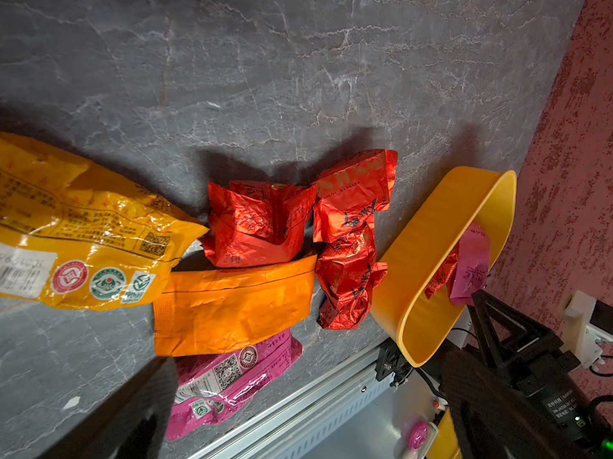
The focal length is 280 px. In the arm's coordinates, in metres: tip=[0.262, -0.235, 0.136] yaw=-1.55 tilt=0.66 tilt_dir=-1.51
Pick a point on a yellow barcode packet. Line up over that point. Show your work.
Yellow barcode packet: at (35, 226)
Going straight down, the gripper lands at: (199, 231)
Gap right in the image ~ -0.064 m
Gap up in the image ~ 0.033 m
Image right, in the arm's axes = (cos(yaw), sin(yaw)) = (cos(-1.55), sin(-1.55)) = (0.021, -1.000)
Image up, in the arm's axes = (-sin(yaw), cos(yaw)) = (1.000, 0.021)
Move = gap right * image right + gap up * image up = -0.064 * (0.021, -1.000) + 0.033 * (1.000, 0.021) = (0.032, 0.065) m
Target = tip + move = (0.262, -0.235) + (0.032, 0.065) = (0.294, -0.170) m
Distance to move = sqrt(0.032**2 + 0.065**2) = 0.072 m
Lined up before the move (within 0.02 m)? 0.072 >= 0.02, so no
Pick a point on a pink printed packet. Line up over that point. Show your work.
Pink printed packet: at (474, 242)
Going straight down, the gripper lands at: (199, 231)
Gap right in the image ~ 0.347 m
Gap up in the image ~ -0.121 m
Image right, in the arm's axes = (cos(yaw), sin(yaw)) = (cos(-1.55), sin(-1.55)) = (0.021, -1.000)
Image up, in the arm's axes = (-sin(yaw), cos(yaw)) = (1.000, 0.021)
Move = gap right * image right + gap up * image up = 0.347 * (0.021, -1.000) + (-0.121) * (1.000, 0.021) = (-0.114, -0.350) m
Target = tip + move = (0.262, -0.235) + (-0.114, -0.350) = (0.148, -0.585) m
Distance to move = sqrt((-0.114)**2 + (-0.350)**2) = 0.368 m
Lined up before the move (within 0.02 m)? 0.368 >= 0.02, so no
